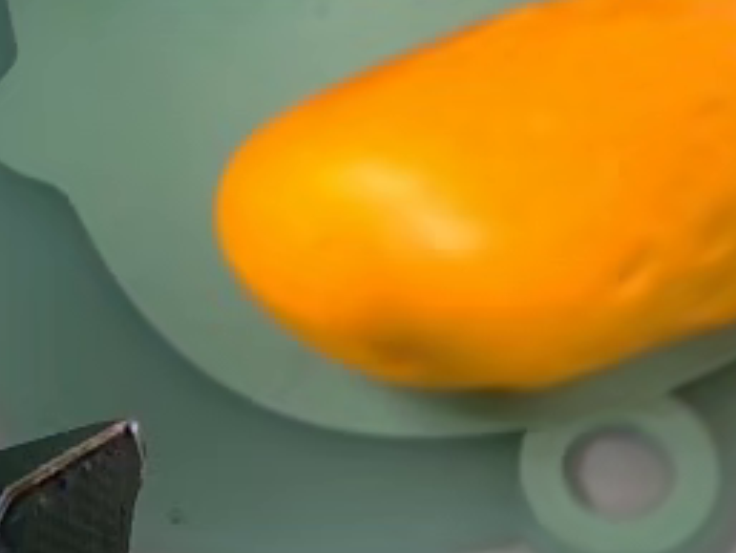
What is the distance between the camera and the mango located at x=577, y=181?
about 157mm

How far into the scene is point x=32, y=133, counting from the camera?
about 247mm

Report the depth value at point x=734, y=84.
about 165mm

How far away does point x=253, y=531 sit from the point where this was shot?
about 196mm

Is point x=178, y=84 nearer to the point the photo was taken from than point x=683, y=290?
no

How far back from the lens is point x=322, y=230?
about 160mm

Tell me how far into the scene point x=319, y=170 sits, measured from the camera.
about 163mm

